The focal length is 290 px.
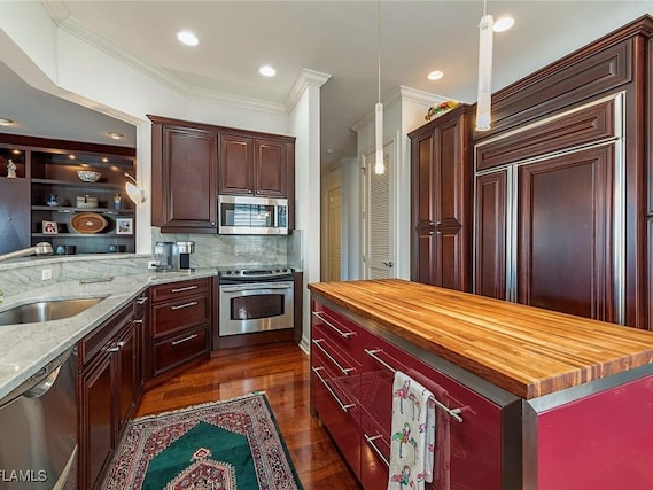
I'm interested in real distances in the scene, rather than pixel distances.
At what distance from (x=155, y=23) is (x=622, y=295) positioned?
12.6ft

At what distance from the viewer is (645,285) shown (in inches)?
63.7

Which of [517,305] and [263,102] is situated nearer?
[517,305]

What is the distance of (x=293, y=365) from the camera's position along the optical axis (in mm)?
2847

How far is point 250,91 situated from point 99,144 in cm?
313

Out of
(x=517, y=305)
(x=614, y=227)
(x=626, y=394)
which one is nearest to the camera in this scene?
(x=626, y=394)

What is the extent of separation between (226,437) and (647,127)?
10.1 ft

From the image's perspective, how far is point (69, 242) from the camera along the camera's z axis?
195 inches

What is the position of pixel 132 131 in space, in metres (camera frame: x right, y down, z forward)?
(-2.85, -1.67, 4.39)

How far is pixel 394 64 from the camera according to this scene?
293cm

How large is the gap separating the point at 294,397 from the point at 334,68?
3122 mm

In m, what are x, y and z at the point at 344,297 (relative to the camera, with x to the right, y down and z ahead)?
(0.10, 0.28, 1.54)

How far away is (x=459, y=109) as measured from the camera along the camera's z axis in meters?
2.66

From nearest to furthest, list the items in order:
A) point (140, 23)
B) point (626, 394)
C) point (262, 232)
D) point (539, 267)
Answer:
point (626, 394) → point (539, 267) → point (140, 23) → point (262, 232)

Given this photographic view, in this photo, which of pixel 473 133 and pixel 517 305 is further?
pixel 473 133

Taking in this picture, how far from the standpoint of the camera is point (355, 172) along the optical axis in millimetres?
5946

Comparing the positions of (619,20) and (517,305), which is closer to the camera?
(517,305)

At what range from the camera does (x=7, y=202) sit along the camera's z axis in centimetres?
432

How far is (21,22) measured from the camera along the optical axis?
2.01 meters

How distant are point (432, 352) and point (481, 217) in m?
2.04

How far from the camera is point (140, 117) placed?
308 centimetres

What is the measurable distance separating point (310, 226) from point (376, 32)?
1884mm

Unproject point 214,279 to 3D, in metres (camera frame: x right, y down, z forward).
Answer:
(-1.16, 0.36, 3.07)
